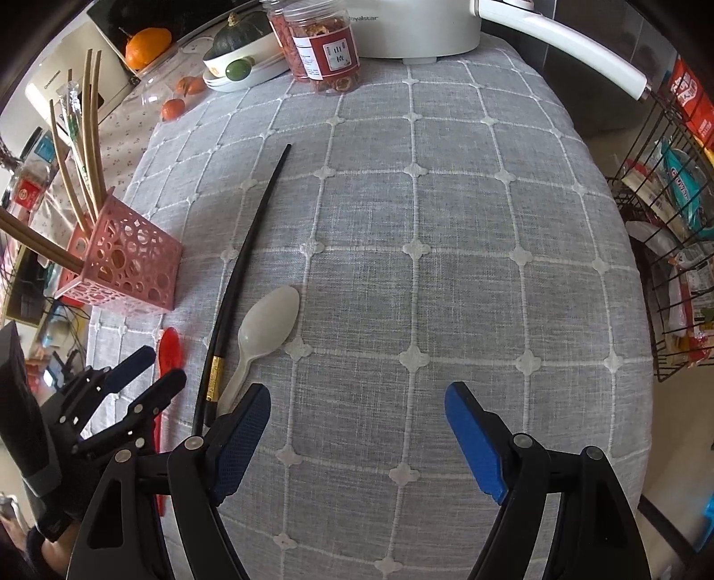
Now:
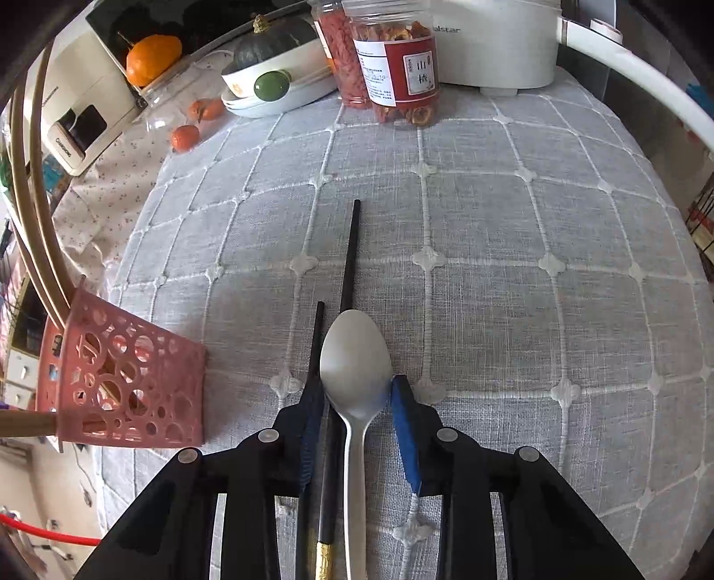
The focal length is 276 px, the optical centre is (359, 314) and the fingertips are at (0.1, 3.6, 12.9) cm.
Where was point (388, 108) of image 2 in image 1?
[318, 81]
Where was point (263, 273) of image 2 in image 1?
[223, 193]
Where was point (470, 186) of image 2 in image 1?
[365, 128]
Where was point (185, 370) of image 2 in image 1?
[167, 257]
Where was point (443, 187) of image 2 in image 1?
[346, 130]
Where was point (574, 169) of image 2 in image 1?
[462, 111]
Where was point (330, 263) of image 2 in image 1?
[265, 182]
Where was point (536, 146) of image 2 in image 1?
[432, 97]
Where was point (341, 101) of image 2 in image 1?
[293, 77]
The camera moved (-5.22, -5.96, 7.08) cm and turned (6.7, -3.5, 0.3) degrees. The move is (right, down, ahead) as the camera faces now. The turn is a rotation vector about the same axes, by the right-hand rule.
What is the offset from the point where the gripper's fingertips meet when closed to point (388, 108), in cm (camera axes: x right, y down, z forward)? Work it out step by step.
Same point in image 1: (318, 81)
Lens distortion: too large to triangulate
Estimated depth ≈ 16.7 cm
Right of the camera ≈ 2.2 cm
Down from the camera ≈ -15.8 cm
Offset = (right, down, depth) - fingertips = (2.2, -15.8, 16.7) - (0.1, 3.6, 12.9) = (2.1, -19.4, 3.8) cm
Would the fingertips close on that exact spot? no
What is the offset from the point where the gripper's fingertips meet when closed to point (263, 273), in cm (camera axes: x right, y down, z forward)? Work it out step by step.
Same point in image 1: (223, 193)
Lens distortion: too large to triangulate
Estimated depth ≈ 16.4 cm
Right of the camera ≈ -6.0 cm
Down from the camera ≈ -2.5 cm
Offset = (right, down, depth) - fingertips = (-6.0, -2.5, 16.4) - (0.1, 3.6, 12.9) = (-6.1, -6.1, 3.5) cm
Would the fingertips close on that exact spot? no
